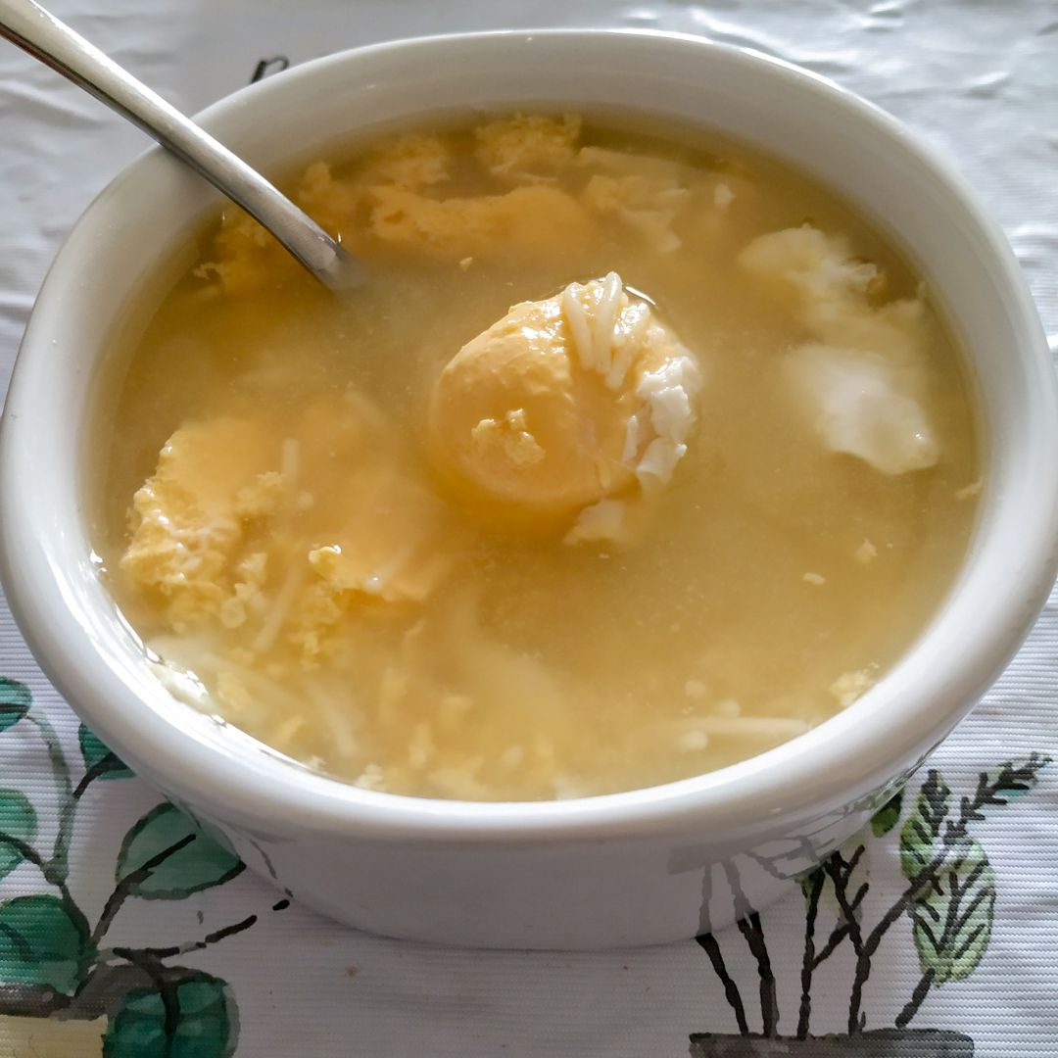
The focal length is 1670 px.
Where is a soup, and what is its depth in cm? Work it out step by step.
Location: (541, 463)
Edge pixels: (103, 514), (973, 419)
Span in the image = √((973 − 103)² + (514 − 419)²) = 875 px
Real span ≈ 12.0 cm
Distance = focal length × real span ÷ span in the image = 1670 × 12.0 ÷ 875 = 22.9 cm
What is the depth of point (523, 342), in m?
0.229
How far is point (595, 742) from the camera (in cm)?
21.0
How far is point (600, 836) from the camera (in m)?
0.180
